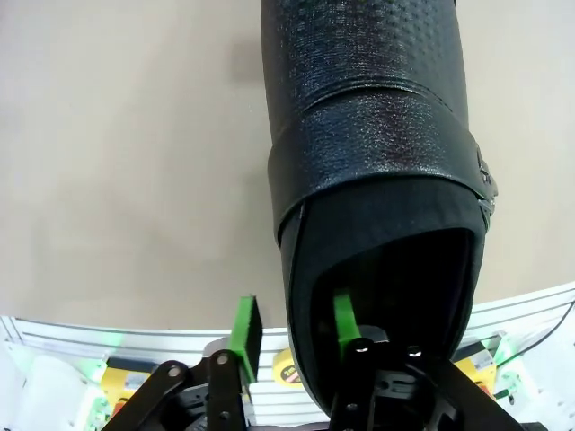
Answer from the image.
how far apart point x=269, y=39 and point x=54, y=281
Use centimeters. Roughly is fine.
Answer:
21 centimeters
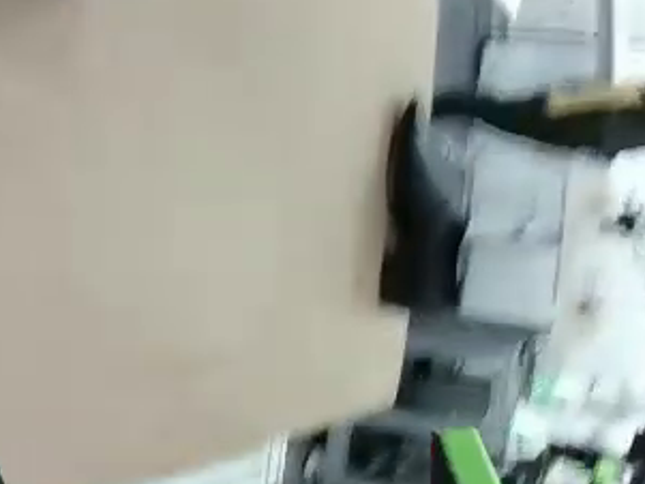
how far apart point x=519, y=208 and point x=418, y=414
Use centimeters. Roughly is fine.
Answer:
170 centimeters
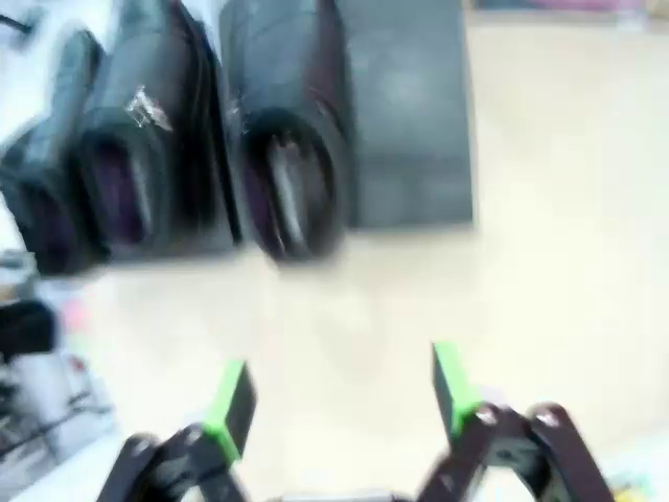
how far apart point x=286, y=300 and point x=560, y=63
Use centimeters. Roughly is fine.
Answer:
41 centimeters
